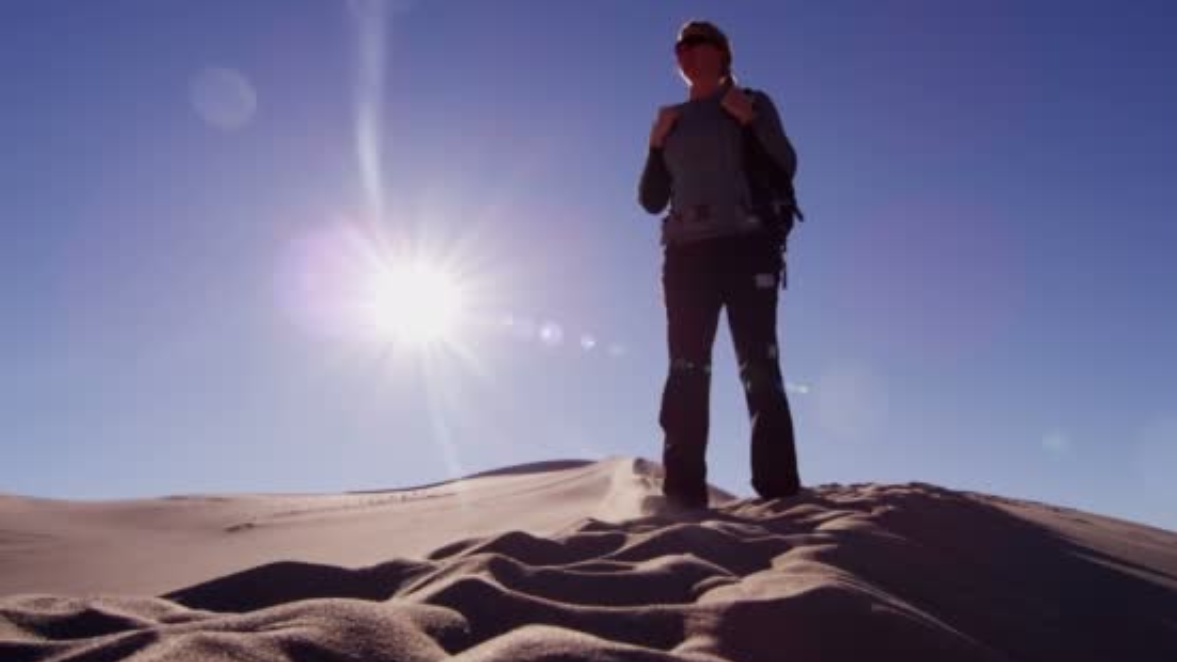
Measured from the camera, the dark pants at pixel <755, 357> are 13.8 ft away.
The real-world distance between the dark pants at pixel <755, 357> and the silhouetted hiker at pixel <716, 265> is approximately 1.2 ft.
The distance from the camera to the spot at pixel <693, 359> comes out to 13.9 ft.
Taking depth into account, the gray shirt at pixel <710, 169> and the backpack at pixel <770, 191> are 0.8 ft apart.
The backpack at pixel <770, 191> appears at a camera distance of 14.1 ft.
